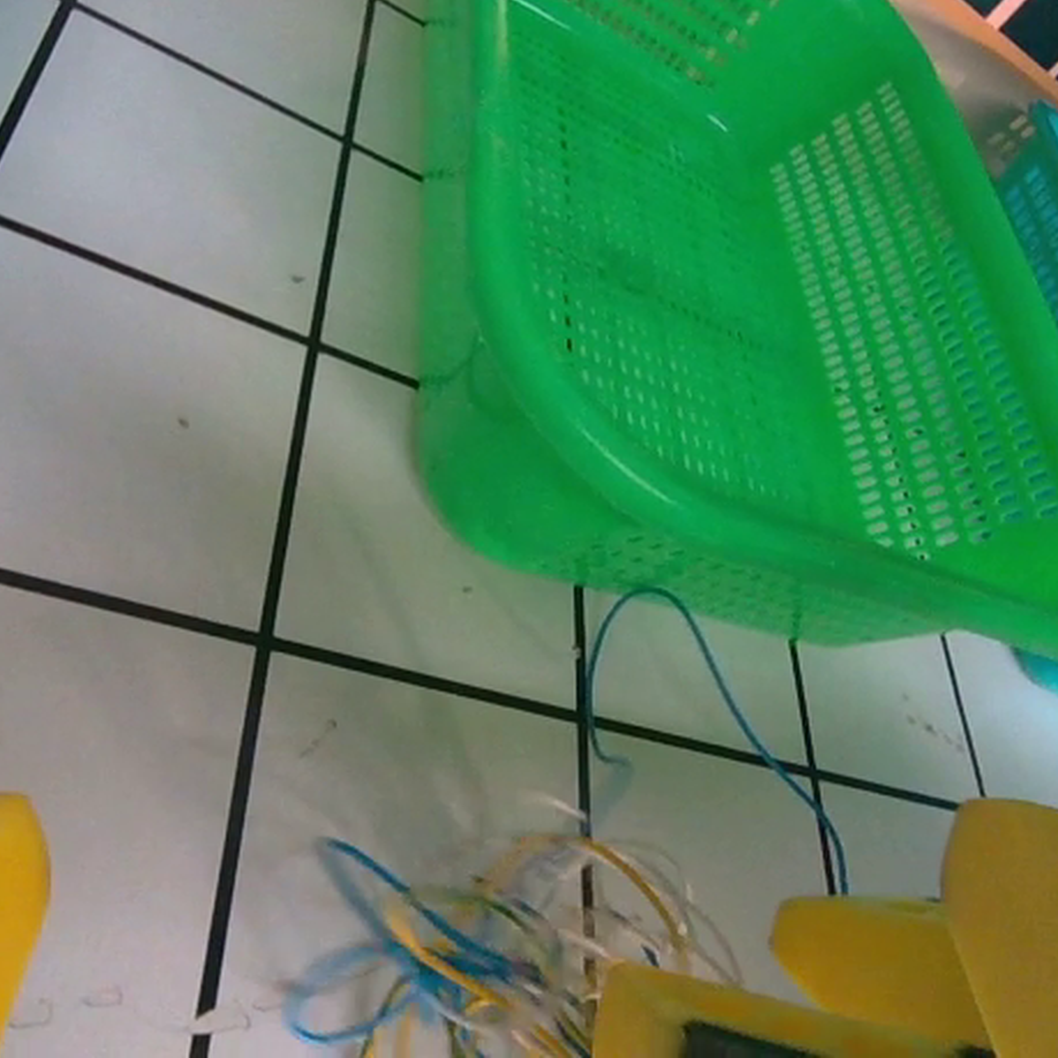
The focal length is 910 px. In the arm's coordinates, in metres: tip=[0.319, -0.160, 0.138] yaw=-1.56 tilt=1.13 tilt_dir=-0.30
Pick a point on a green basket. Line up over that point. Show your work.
Green basket: pixel (669, 482)
Going straight down, the gripper lands at: (147, 964)
Gap right in the image ≈ 0.062 m
Gap up in the image ≈ 0.085 m
Image right, in the arm's axes = (cos(yaw), sin(yaw)) = (cos(-1.56), sin(-1.56)) = (0.011, -1.000)
Image up, in the arm's axes = (-sin(yaw), cos(yaw)) = (1.000, 0.011)
Move = gap right · image right + gap up · image up = 0.062 · (0.011, -1.000) + 0.085 · (1.000, 0.011) = (0.086, -0.061) m
Target = tip + move = (0.319, -0.160) + (0.086, -0.061) = (0.405, -0.221) m
Length of the move = √(0.086² + (-0.061)²) = 0.105 m
Lined up before the move (within 0.02 m)? 0.105 ≥ 0.02, so no
